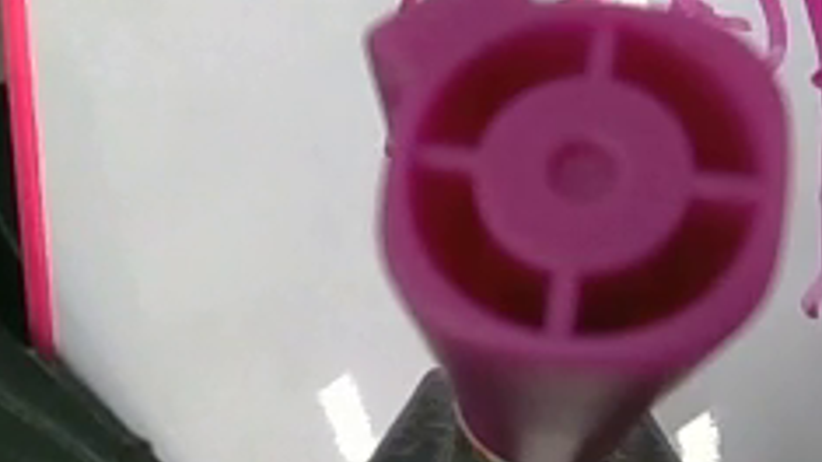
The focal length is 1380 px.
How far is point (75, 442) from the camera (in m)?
0.243
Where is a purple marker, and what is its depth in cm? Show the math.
Location: (578, 169)
Edge pixels: (381, 213), (790, 189)
Size in the image = √((790 - 381)² + (213 - 189)²) = 410 px
Actual size ≈ 1.5 cm
Depth = focal length × actual size / size in the image = 1380 × 1.5 / 410 = 5.0 cm
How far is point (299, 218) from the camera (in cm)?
22.6
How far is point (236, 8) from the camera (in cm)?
22.5
